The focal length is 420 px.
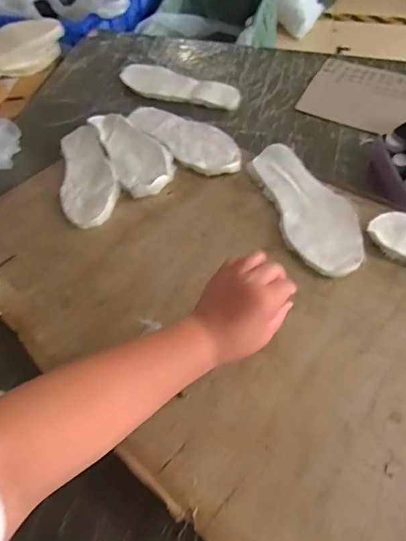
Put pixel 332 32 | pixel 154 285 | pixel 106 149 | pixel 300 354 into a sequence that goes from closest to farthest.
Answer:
1. pixel 300 354
2. pixel 154 285
3. pixel 106 149
4. pixel 332 32

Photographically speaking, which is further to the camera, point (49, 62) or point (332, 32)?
point (332, 32)

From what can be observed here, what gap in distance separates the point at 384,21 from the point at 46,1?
1.986 m

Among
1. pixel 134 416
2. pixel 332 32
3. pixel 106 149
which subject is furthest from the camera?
pixel 332 32

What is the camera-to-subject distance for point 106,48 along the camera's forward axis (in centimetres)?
100.3

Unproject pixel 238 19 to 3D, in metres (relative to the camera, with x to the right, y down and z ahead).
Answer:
(0.128, -0.903, 1.497)

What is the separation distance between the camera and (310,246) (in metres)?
0.565

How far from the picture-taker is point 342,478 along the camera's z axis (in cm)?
39.8

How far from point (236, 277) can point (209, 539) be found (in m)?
0.246

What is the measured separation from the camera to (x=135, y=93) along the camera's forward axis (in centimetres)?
92.9

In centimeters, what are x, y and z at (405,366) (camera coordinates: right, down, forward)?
(22.1, 10.4, 45.4)

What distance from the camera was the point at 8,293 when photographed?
61.9cm

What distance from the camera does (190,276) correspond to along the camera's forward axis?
1.922ft

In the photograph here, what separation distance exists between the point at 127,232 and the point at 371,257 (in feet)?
1.189

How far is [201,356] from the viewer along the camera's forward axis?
0.393 metres

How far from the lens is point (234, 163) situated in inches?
27.82

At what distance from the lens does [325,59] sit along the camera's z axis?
3.059ft

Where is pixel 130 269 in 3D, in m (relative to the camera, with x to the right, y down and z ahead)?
(-0.106, -0.001, 0.612)

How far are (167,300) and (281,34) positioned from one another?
85.23 inches

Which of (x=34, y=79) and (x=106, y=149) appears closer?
(x=106, y=149)

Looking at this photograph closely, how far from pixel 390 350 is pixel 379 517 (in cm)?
16.9

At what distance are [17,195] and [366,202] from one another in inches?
23.51

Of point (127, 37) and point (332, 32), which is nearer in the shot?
point (127, 37)
